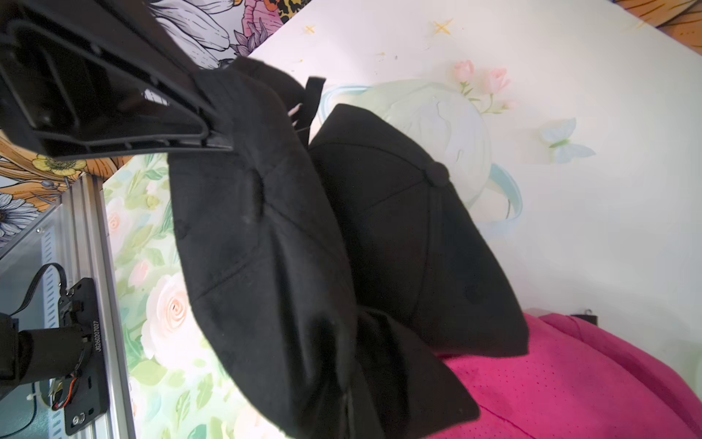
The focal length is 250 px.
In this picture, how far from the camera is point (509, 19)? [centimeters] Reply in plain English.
In camera coordinates, point (509, 19) has a depth of 29 cm.

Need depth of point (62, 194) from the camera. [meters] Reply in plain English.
From the viewpoint of this photo, point (62, 194) is 0.48 m away.

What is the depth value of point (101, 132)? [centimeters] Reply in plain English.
The camera is separated from point (101, 132) by 11 cm.

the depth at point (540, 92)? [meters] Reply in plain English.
The estimated depth of point (540, 92) from the camera is 0.26 m.

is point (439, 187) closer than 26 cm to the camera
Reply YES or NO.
YES.

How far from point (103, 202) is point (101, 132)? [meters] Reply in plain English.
Point (103, 202) lies at a distance from point (101, 132) of about 0.48 m.

